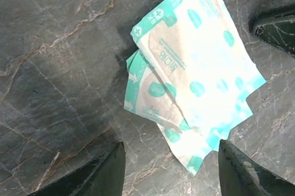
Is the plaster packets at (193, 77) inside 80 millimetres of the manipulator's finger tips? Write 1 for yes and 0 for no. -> 1
